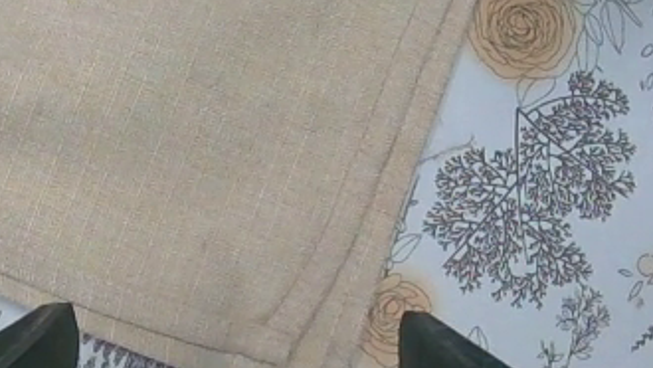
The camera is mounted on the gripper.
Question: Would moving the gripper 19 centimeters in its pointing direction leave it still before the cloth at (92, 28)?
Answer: nope

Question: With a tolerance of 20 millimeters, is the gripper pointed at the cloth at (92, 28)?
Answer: nope

